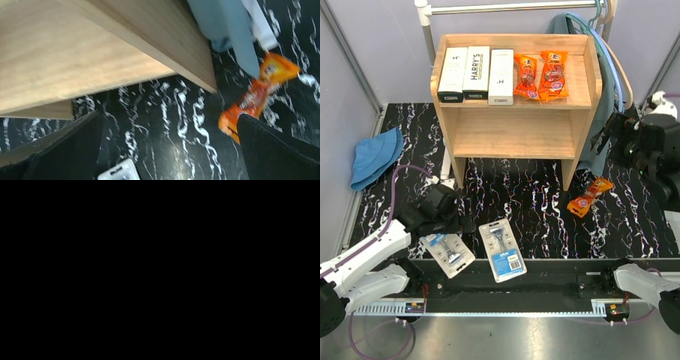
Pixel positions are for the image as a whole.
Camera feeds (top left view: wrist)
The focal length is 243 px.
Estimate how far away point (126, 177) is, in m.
0.55
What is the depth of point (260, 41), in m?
0.47
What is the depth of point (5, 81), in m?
0.43
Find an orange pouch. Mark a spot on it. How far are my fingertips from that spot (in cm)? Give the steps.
Where the fingertips would meet: at (167, 120), depth ≈ 14.9 cm
Orange pouch: at (254, 98), depth ≈ 43.1 cm
Forward = object depth − fingertip depth = 43.1 − 14.9 = 28.2 cm
Right of the fingertips ≈ 15.2 cm
Down from the fingertips ≈ -0.1 cm
Straight-line distance = √(forward² + right² + down²) = √(28.2² + 15.2² + (-0.1)²) = 32.0 cm
